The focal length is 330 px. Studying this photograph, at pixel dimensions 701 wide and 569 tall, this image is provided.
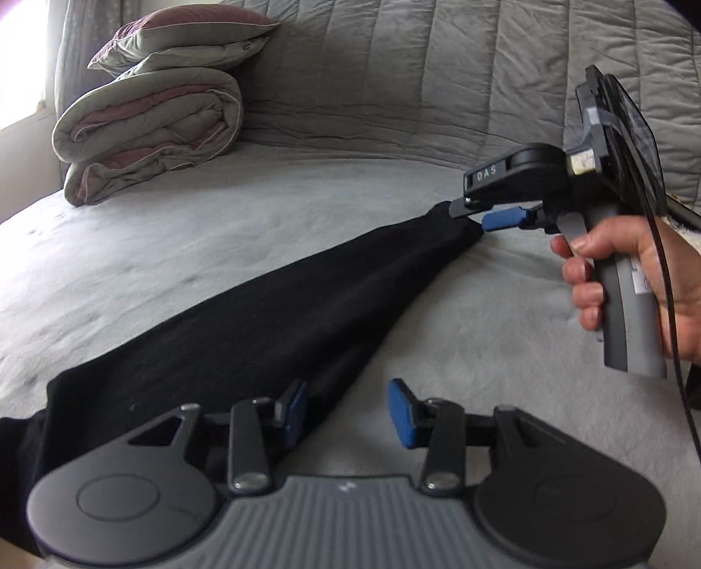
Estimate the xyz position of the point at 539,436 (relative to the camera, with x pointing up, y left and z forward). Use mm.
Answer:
(-36, -54, 76)

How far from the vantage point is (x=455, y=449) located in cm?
7.3

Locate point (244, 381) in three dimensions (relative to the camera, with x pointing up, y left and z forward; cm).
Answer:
(-3.9, 5.5, 16.8)

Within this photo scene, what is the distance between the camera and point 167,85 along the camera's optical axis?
558 millimetres

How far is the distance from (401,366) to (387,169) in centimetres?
41.1

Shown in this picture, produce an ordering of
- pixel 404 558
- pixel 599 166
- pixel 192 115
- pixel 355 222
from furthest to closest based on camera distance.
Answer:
pixel 192 115
pixel 355 222
pixel 599 166
pixel 404 558

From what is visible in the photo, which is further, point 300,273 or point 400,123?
point 400,123

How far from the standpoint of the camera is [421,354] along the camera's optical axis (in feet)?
0.66

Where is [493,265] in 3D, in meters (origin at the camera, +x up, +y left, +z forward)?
(0.041, -0.139, 0.287)

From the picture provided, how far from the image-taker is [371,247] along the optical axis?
27.6 cm

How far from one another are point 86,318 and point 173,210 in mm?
244

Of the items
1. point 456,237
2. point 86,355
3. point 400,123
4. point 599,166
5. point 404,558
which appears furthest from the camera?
point 400,123

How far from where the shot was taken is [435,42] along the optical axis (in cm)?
46.6

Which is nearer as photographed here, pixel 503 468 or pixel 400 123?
pixel 503 468

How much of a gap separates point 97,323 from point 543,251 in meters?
0.45

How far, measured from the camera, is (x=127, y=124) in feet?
1.75

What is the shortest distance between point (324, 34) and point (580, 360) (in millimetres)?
852

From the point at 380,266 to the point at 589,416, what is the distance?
189 mm

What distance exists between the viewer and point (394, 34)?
0.51 m

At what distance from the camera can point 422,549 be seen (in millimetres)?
43

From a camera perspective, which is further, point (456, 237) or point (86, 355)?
point (456, 237)

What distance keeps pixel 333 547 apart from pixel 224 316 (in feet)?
0.63

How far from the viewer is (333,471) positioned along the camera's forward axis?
13.8 centimetres
